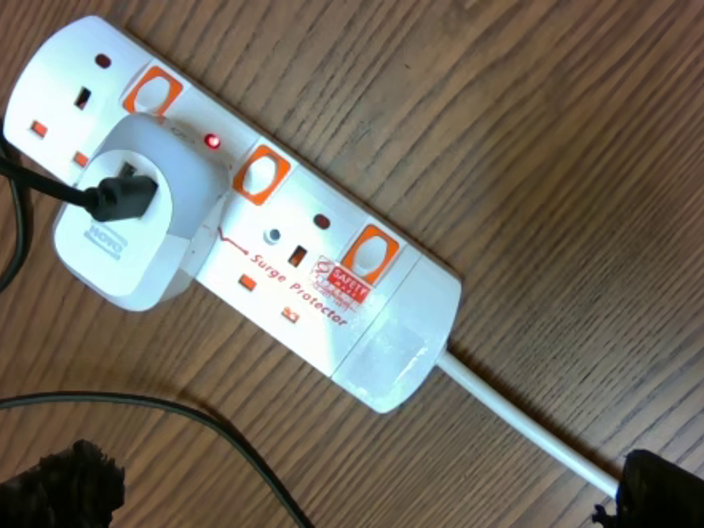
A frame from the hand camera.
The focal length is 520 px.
By how much should the gripper move forward to bring its tips level with the power strip at (312, 265)?
12.2 cm

Is my end effector aligned on the power strip at (312, 265) inside 5 cm?
Yes

